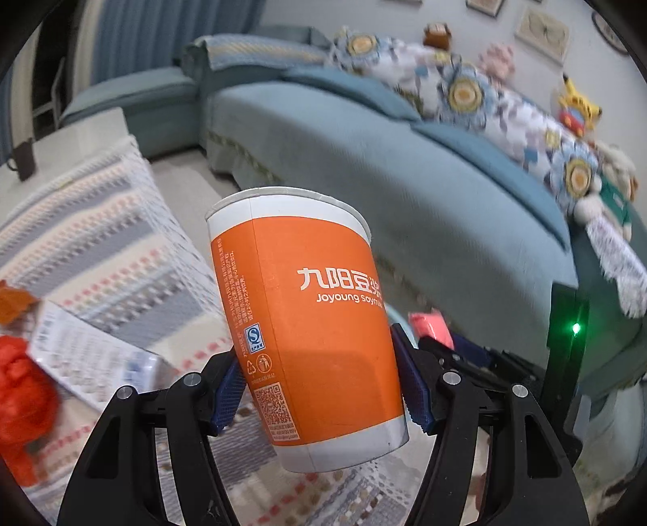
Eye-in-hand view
The orange paper cup width, in metres? Tell me briefly.
Answer: In reality, the orange paper cup is 0.064 m wide.
